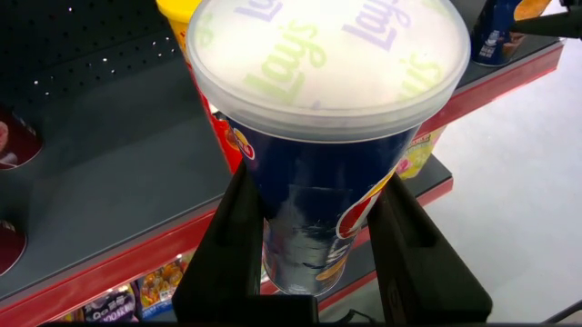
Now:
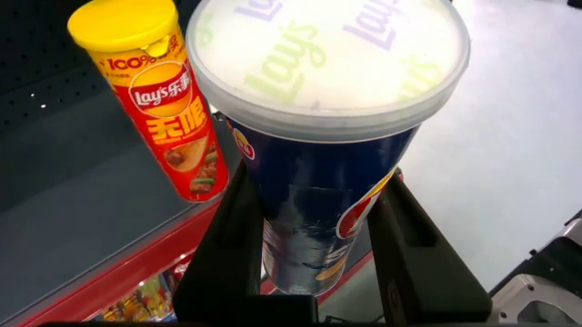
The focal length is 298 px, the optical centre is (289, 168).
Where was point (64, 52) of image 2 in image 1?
[137, 20]
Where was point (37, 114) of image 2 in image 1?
[108, 78]
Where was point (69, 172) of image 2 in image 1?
[128, 137]
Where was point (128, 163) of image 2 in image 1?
[182, 136]
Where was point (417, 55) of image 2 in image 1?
on the gripper
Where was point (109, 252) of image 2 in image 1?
[155, 220]
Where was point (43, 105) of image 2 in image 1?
[112, 70]
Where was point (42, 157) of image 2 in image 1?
[106, 119]
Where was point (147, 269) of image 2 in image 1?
[187, 243]
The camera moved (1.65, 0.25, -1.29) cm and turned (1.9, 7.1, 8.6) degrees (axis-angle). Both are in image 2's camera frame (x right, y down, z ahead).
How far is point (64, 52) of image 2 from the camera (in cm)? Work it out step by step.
Same point in image 1: (137, 20)
Lens distortion: small
With the camera's turn undone = (137, 20) rotated by (-1.9, -7.1, -8.6) degrees = (68, 50)
Parallax in x = 68 - 64 = 4 px, too small to triangulate
Estimated depth ≈ 42.5 cm
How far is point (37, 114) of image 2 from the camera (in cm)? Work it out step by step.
Same point in image 1: (108, 78)
Lens distortion: small
With the camera's turn undone = (108, 78) rotated by (-1.9, -7.1, -8.6) degrees = (43, 114)
Parallax in x = 43 - 37 = 6 px, too small to triangulate
Estimated depth ≈ 45.4 cm
